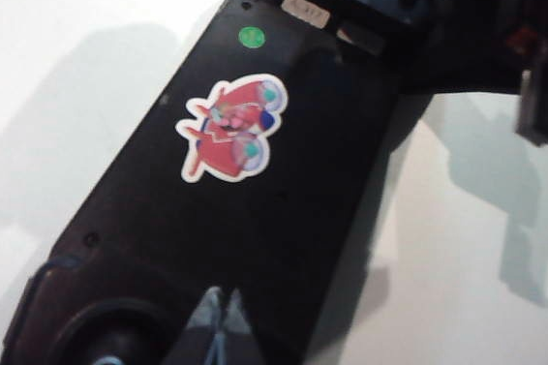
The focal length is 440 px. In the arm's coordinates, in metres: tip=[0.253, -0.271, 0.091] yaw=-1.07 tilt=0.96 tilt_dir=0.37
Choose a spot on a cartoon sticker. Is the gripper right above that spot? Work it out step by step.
Cartoon sticker: pixel (231, 126)
Going straight down, the gripper lands at: (203, 322)
Gap right in the image ≈ 0.002 m
Gap up in the image ≈ 0.063 m
Image right, in the arm's axes = (cos(yaw), sin(yaw)) = (cos(-1.07), sin(-1.07)) = (0.480, -0.877)
Image up, in the arm's axes = (-sin(yaw), cos(yaw)) = (0.877, 0.480)
Move = gap right × image right + gap up × image up = 0.002 × (0.480, -0.877) + 0.063 × (0.877, 0.480) = (0.056, 0.028) m
Target = tip + move = (0.253, -0.271) + (0.056, 0.028) = (0.309, -0.243) m
Length of the move = √(0.056² + 0.028²) = 0.063 m
Lined up (within 0.02 m)? 0.063 ≥ 0.02, so no
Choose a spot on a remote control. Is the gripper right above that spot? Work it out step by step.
Remote control: pixel (268, 220)
Going straight down, the gripper lands at: (203, 322)
Gap right in the image ≈ 0.016 m
Gap up in the image ≈ 0.030 m
Image right, in the arm's axes = (cos(yaw), sin(yaw)) = (cos(-1.07), sin(-1.07)) = (0.480, -0.877)
Image up, in the arm's axes = (-sin(yaw), cos(yaw)) = (0.877, 0.480)
Move = gap right × image right + gap up × image up = 0.016 × (0.480, -0.877) + 0.030 × (0.877, 0.480) = (0.034, 0.000) m
Target = tip + move = (0.253, -0.271) + (0.034, 0.000) = (0.287, -0.271) m
Length of the move = √(0.034² + 0.000²) = 0.034 m
Lined up (within 0.02 m)? 0.034 ≥ 0.02, so no
